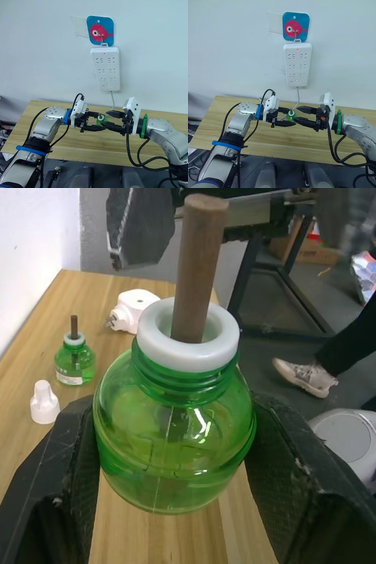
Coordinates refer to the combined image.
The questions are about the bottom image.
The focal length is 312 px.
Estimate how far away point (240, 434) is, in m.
0.074
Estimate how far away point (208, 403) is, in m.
0.070
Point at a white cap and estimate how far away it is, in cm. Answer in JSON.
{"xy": [44, 403], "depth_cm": 28.6}
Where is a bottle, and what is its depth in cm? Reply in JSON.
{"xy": [173, 423], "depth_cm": 6.9}
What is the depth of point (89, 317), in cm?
45.5
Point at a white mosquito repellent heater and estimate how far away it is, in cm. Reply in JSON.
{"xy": [132, 309], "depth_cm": 41.4}
